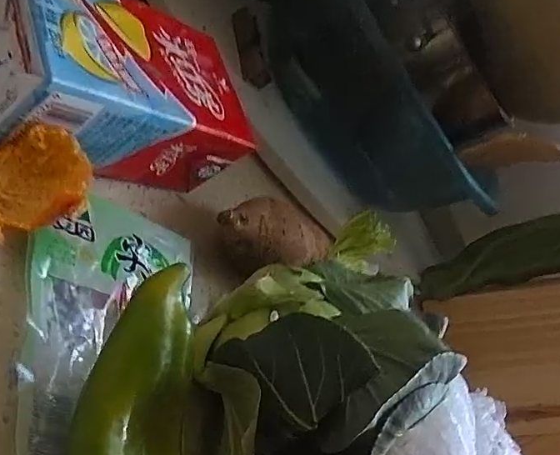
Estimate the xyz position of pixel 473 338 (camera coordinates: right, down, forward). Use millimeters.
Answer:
(145, 76, 442)

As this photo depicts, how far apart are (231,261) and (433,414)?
0.371ft

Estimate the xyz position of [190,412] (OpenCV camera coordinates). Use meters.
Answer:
(-0.026, 0.054, 0.176)

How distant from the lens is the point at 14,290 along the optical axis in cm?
17.3

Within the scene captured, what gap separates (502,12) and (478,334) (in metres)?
0.23

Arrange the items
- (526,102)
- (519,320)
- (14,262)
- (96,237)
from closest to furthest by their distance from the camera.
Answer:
1. (14,262)
2. (96,237)
3. (526,102)
4. (519,320)

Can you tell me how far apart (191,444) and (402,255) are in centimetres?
29.3

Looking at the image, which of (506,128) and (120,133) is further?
(506,128)

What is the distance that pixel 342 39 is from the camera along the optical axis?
340mm

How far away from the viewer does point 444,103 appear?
1.256 ft

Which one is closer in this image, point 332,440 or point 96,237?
point 332,440

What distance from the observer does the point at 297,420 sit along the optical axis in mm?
182

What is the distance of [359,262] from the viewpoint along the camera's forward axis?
0.31 meters

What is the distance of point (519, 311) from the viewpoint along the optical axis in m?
0.42

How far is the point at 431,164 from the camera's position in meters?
0.35

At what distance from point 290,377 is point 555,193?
0.36 metres

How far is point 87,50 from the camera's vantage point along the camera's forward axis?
0.624 feet

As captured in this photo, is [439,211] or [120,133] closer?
[120,133]

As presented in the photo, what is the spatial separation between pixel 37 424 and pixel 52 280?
4.5 centimetres

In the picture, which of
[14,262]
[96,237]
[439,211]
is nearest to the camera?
[14,262]

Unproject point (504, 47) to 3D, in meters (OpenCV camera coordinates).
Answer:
(0.130, -0.108, 0.335)

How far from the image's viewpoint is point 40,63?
0.17 metres

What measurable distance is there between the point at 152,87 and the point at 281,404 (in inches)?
4.57
